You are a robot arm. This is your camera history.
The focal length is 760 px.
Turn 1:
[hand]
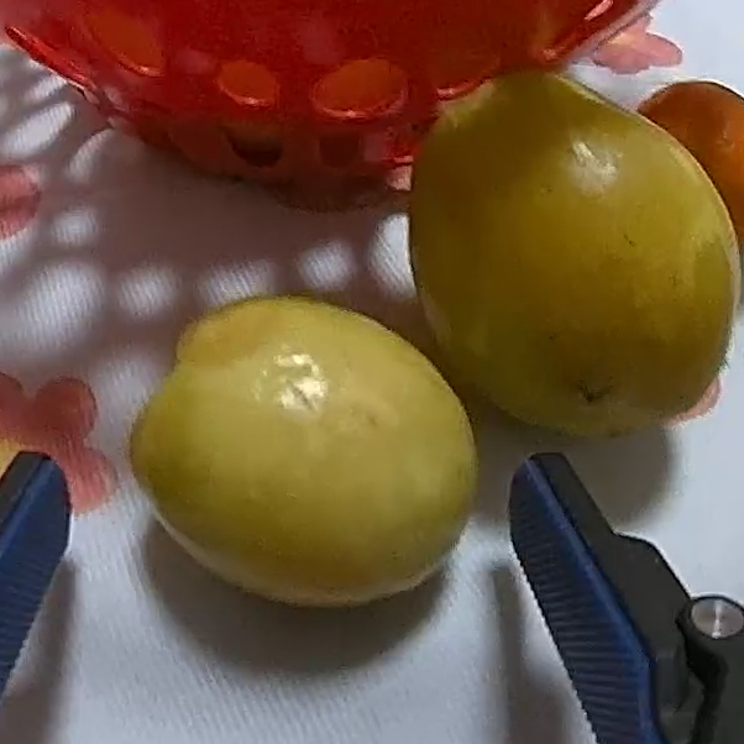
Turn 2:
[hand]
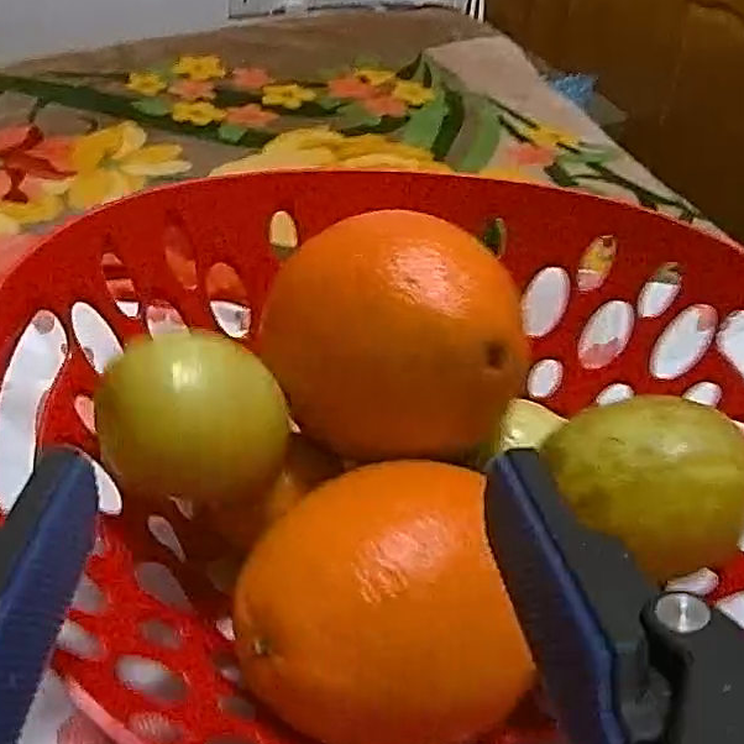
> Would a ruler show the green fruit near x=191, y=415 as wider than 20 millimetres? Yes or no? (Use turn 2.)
Yes
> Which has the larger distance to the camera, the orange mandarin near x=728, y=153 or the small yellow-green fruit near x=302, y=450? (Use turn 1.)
The orange mandarin
